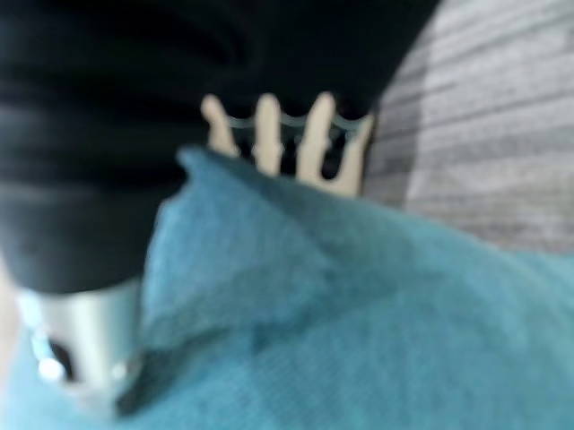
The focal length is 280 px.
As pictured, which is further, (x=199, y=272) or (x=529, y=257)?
(x=529, y=257)

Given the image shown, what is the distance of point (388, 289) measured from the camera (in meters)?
0.08

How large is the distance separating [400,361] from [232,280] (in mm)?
49

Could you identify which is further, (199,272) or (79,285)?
(199,272)

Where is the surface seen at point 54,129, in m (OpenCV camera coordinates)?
(-0.033, -0.015, 0.042)

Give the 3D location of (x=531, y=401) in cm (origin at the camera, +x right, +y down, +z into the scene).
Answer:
(6.6, 4.4, 7.1)

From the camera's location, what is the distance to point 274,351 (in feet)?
0.23

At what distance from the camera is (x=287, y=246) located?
0.09 meters

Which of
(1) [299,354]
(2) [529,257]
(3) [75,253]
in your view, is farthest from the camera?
(2) [529,257]

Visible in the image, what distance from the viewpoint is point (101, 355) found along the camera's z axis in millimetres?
60

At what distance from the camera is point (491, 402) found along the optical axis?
0.07 metres

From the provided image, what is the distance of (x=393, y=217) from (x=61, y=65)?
0.328 ft

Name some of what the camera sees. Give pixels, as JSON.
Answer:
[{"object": "cushion", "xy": [358, 322]}]

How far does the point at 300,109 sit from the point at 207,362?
96 mm

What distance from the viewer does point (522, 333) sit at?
8.1 centimetres

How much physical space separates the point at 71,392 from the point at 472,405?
0.09 metres

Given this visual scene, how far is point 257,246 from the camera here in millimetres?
86

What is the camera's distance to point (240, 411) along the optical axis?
0.07m
